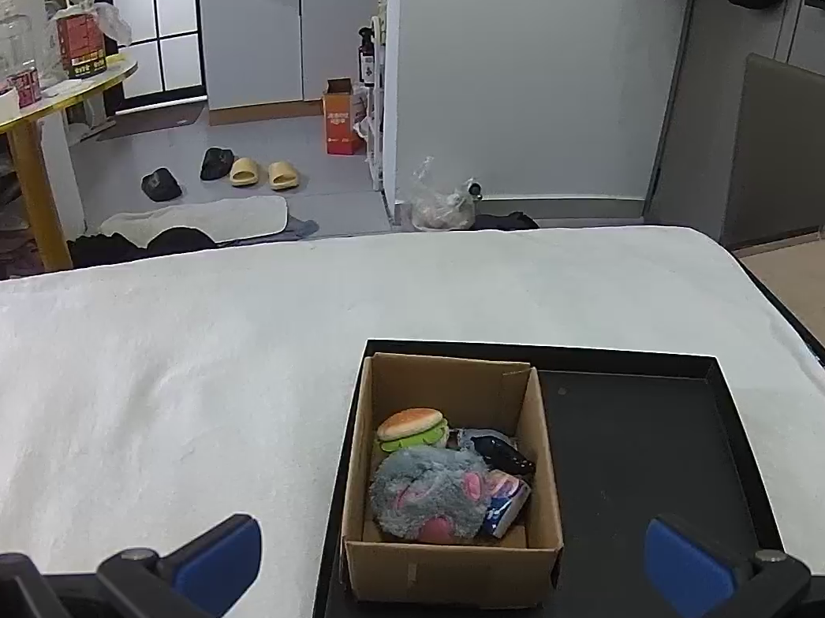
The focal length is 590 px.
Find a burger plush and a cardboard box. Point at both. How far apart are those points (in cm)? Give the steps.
Burger plush: at (411, 425), depth ≈ 45.6 cm
Cardboard box: at (453, 567), depth ≈ 36.5 cm
Gap across the image ≈ 9.2 cm
Depth gap = 45.6 − 36.5 = 9.1 cm
Straight-line distance = √(gap across the image² + depth gap²) = √(9.2² + 9.1²) = 12.9 cm
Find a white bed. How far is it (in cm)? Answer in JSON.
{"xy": [107, 406], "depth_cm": 55.2}
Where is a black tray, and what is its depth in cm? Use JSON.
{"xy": [643, 452], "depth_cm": 53.9}
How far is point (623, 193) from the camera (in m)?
1.83
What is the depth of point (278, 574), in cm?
42.9
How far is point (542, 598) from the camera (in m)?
0.40
